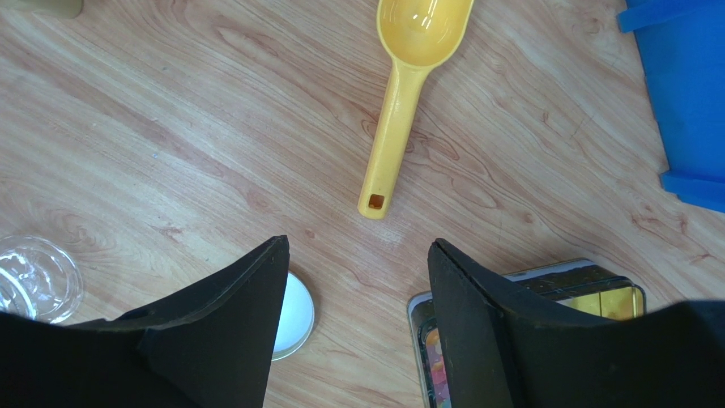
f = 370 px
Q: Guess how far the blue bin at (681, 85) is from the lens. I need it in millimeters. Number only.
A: 262
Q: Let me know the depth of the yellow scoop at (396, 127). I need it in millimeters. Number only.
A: 255
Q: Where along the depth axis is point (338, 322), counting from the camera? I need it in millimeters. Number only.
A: 314
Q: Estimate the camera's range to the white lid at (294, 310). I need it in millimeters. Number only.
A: 307
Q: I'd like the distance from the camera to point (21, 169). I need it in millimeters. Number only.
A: 274
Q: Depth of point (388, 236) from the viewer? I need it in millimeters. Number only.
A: 302
